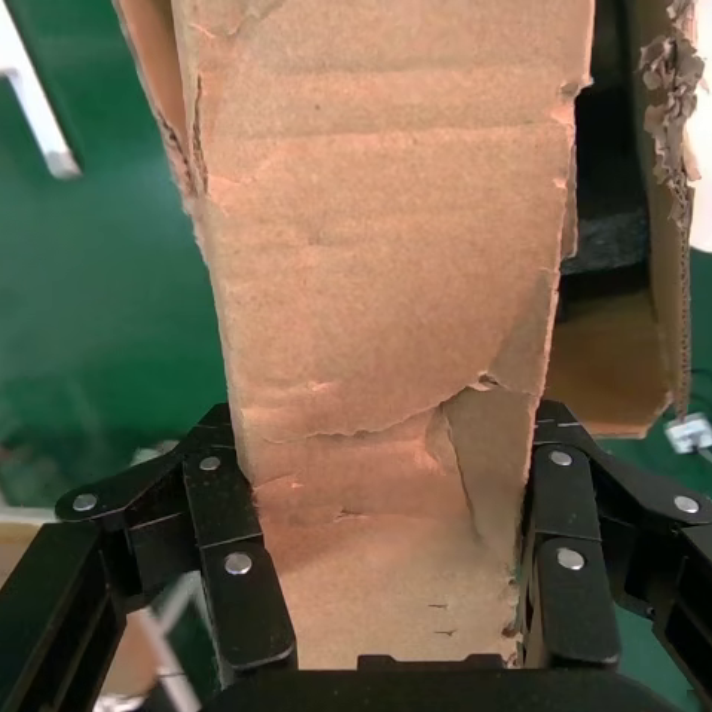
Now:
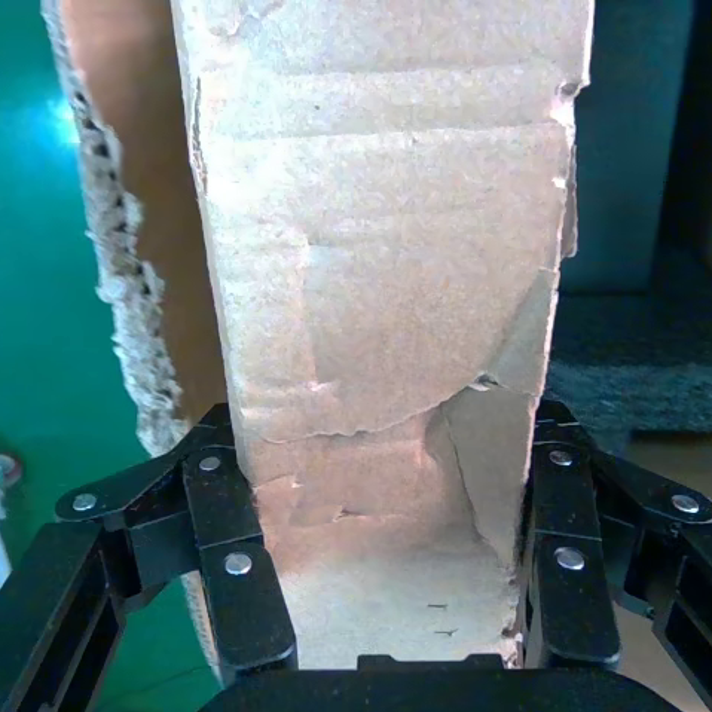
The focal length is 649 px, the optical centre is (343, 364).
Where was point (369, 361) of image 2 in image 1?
moved
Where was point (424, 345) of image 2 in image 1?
moved
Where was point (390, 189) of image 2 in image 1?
moved
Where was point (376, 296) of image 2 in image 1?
moved
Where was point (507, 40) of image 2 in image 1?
moved
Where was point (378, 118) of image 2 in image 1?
moved
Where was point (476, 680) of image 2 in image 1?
on the gripper
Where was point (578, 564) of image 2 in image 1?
on the gripper
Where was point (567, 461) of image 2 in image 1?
on the gripper
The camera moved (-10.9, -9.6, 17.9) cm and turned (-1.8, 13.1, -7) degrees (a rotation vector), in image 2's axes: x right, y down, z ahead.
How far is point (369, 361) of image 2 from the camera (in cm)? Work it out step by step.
Match in image 1: it moved, so can't triangulate
Depth by eye ~ 10.8 cm
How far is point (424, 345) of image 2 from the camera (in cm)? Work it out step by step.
Match in image 1: it moved, so can't triangulate
Depth by eye ~ 10.6 cm
